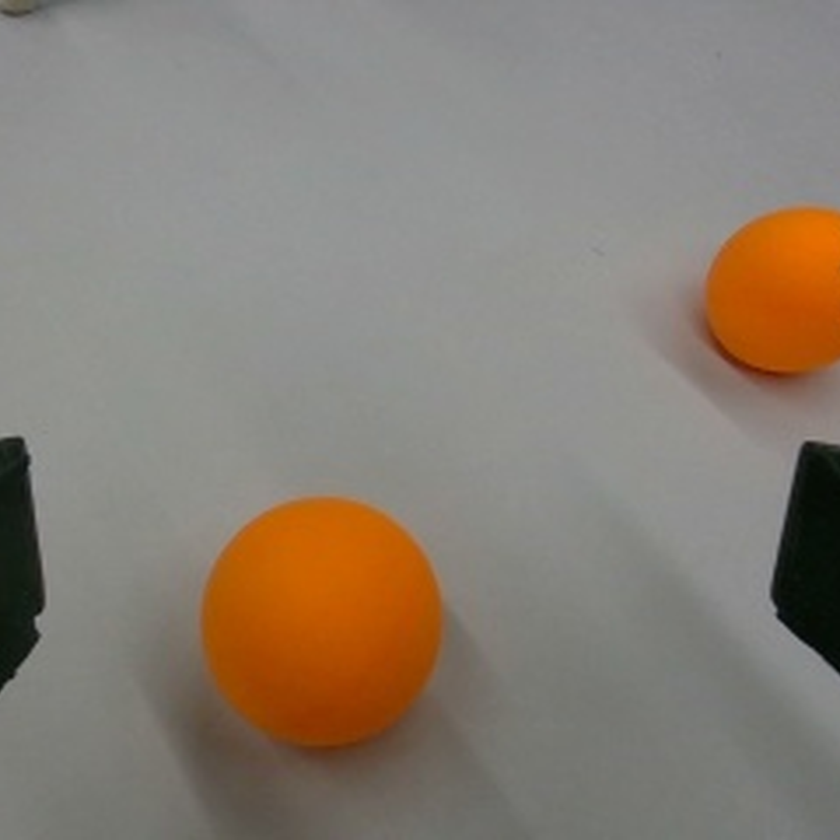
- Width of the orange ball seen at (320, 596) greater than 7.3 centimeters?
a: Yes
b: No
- b: No
